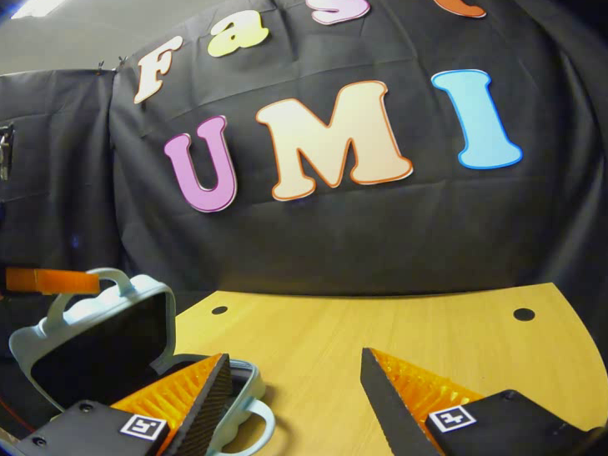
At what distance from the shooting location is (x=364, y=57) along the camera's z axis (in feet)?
1.889

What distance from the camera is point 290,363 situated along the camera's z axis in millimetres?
494

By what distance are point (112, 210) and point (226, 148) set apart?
625mm

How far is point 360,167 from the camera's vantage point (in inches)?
24.94

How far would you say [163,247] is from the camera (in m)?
0.936

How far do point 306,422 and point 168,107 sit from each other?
1086 millimetres

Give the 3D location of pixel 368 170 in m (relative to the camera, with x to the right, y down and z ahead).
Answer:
(0.158, -0.161, 0.630)

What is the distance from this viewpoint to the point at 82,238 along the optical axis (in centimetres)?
79.5

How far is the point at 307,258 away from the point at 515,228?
1.931 ft

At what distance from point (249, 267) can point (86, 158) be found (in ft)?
2.888

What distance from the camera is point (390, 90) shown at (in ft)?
1.882

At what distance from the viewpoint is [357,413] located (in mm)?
325

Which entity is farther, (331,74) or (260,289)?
(260,289)

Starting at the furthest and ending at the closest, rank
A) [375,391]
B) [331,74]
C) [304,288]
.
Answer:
[304,288] > [331,74] > [375,391]

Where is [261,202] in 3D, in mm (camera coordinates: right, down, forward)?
(-118, -80, 740)

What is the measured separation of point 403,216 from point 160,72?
3.528 ft

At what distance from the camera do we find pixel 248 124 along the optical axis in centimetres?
70.0

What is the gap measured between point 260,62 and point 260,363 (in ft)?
3.027

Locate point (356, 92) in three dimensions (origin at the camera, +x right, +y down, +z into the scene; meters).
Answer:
(0.138, -0.397, 0.598)

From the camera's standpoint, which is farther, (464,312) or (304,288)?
(304,288)

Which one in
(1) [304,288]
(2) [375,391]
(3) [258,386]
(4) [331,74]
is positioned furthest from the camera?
(1) [304,288]

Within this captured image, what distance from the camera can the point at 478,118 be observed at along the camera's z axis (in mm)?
510

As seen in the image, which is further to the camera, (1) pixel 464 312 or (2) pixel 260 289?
(2) pixel 260 289
